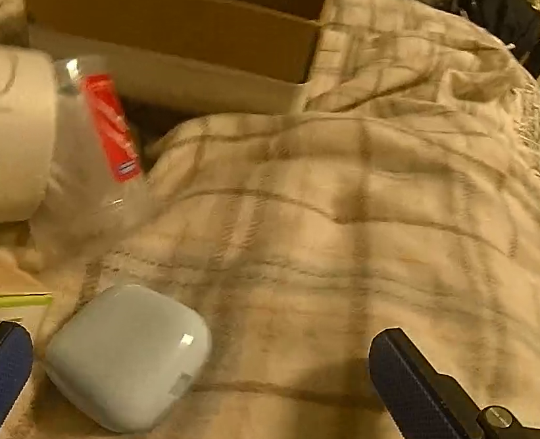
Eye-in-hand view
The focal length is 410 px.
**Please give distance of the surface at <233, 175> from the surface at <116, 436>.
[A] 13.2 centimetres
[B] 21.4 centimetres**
A

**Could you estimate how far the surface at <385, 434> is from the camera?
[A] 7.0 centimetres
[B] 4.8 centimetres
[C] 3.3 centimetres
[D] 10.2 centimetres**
D

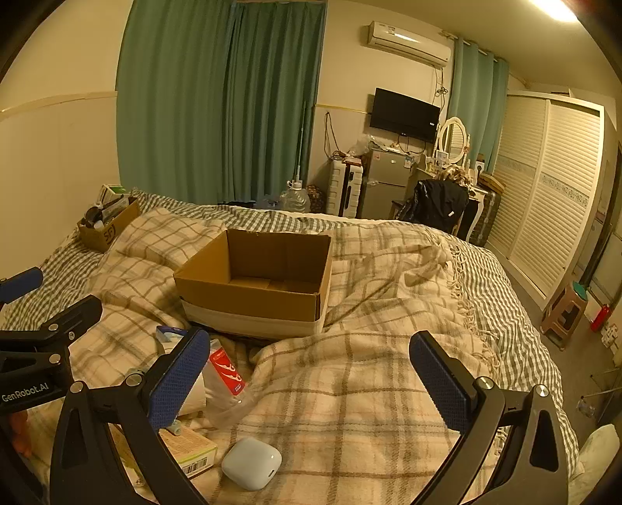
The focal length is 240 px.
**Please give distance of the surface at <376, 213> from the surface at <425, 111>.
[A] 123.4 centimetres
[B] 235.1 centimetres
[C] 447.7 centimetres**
A

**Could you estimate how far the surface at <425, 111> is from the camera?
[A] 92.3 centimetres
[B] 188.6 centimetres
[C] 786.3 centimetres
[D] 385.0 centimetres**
B

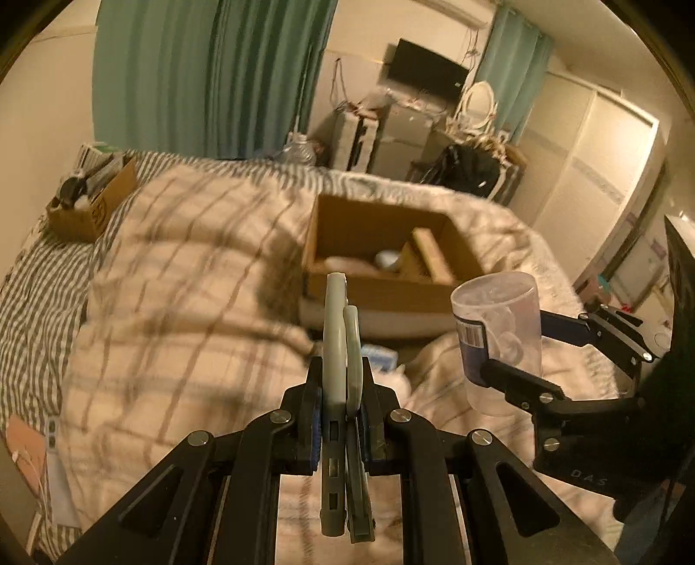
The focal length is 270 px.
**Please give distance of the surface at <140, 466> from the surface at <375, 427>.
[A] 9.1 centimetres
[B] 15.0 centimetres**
B

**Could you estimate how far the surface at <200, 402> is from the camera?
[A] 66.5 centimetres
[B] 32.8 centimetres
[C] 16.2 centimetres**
C

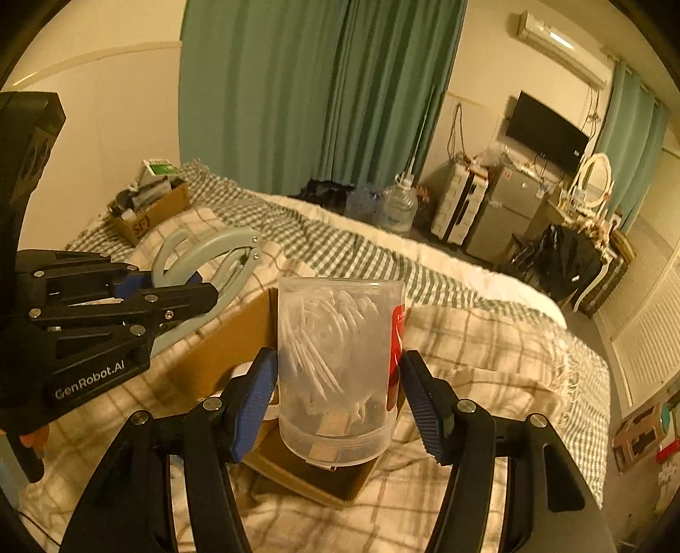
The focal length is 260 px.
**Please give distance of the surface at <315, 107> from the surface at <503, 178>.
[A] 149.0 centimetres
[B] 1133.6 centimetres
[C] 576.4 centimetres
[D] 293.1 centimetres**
A

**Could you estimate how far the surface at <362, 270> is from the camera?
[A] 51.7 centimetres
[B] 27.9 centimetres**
A

